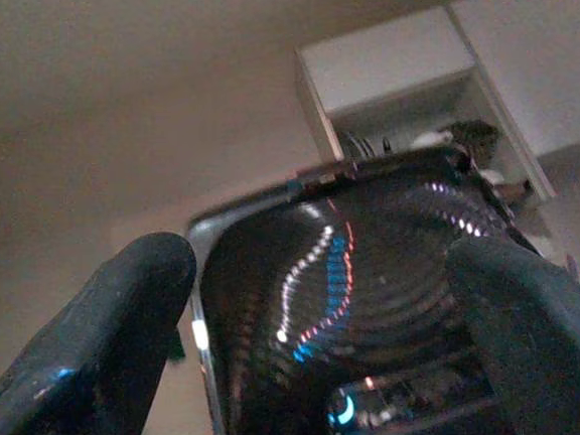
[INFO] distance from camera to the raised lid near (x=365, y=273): 61.4 centimeters
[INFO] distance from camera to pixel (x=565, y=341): 6.3 centimeters
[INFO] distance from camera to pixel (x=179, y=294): 8.9 centimeters
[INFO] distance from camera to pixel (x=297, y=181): 69.3 centimeters
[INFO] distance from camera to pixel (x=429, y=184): 67.3 centimeters
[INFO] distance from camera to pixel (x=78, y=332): 6.2 centimeters
